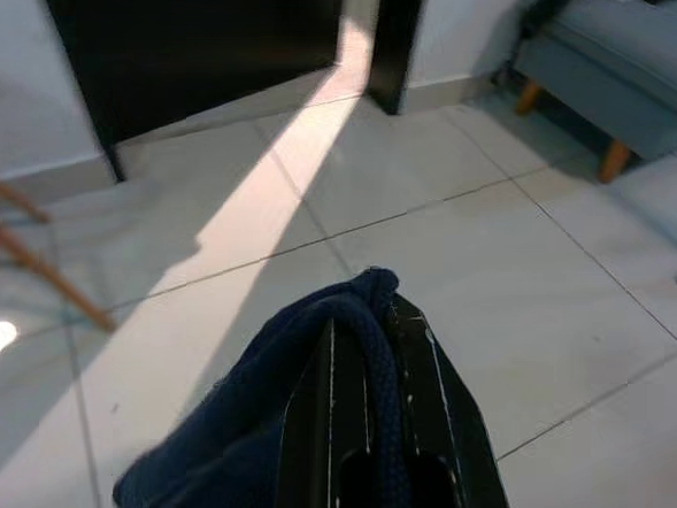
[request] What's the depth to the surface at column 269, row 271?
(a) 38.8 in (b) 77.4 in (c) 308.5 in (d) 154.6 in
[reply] a
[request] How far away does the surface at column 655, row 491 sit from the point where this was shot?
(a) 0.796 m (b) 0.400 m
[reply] a
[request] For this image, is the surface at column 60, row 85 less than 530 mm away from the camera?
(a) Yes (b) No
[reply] b
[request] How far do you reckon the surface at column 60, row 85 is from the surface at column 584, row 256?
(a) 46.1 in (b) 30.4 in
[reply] a
